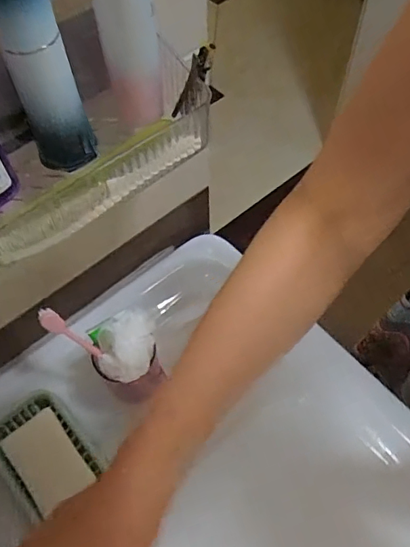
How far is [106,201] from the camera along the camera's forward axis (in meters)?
0.344

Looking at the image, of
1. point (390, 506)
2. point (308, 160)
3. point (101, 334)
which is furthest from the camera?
point (308, 160)

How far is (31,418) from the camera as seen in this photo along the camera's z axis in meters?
0.524

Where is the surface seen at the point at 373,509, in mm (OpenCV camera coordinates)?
(189, 264, 546)

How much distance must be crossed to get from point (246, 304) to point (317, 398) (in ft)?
0.910

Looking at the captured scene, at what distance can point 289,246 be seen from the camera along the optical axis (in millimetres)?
333

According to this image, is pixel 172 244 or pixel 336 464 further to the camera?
pixel 172 244

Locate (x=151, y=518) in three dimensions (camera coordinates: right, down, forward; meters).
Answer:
(-0.032, 0.146, 0.293)

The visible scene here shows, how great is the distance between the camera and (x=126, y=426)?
0.536 m

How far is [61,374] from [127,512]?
0.982 ft

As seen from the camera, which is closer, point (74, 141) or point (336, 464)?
point (74, 141)

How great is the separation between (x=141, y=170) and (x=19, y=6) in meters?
0.134

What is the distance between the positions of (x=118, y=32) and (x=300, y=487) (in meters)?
0.515

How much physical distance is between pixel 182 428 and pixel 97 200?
169 millimetres

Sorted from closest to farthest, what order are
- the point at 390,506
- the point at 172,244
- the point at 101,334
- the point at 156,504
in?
the point at 156,504 → the point at 101,334 → the point at 390,506 → the point at 172,244

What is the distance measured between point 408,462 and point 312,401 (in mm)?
122

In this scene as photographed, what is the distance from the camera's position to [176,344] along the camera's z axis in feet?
2.016

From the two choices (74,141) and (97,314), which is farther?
(97,314)

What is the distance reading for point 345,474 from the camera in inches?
22.06

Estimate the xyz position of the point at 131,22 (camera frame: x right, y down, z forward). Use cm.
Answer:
(-5.3, -18.1, 33.2)

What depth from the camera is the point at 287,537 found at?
0.561 metres

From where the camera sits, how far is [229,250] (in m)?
0.646

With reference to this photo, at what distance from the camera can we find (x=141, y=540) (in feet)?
0.951
